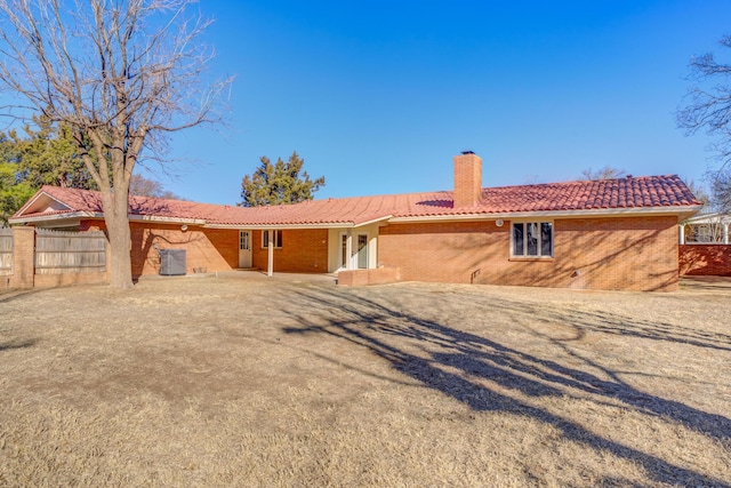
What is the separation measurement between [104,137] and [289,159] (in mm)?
29349

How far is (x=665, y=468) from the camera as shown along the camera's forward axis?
9.77ft

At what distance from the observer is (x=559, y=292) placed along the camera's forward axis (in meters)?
13.7

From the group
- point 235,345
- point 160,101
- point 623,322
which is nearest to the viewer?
point 235,345

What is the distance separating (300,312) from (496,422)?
6202 mm

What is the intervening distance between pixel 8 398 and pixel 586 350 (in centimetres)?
698

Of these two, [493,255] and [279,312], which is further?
[493,255]

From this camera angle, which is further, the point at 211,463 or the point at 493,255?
the point at 493,255

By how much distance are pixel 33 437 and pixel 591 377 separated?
5460 millimetres

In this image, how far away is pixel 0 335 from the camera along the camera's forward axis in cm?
677

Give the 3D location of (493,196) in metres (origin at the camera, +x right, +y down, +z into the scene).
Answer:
(5.59, -2.09, 18.62)

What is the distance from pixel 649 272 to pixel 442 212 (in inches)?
279

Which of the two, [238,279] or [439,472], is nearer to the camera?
[439,472]

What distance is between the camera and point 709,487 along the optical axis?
275cm

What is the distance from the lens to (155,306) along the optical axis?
9953 millimetres

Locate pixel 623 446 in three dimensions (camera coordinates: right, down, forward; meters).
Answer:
(1.97, 1.55, 3.28)

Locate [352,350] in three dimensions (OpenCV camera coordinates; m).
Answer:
(-0.19, 1.53, 6.18)

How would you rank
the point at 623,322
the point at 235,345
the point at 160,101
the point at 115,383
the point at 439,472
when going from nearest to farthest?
the point at 439,472
the point at 115,383
the point at 235,345
the point at 623,322
the point at 160,101

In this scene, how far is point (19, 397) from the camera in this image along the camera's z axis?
4.18 metres

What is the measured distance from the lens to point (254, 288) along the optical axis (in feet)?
45.8

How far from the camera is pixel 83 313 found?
352 inches

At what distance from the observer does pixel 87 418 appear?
3699mm

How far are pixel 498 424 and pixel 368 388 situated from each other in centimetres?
144
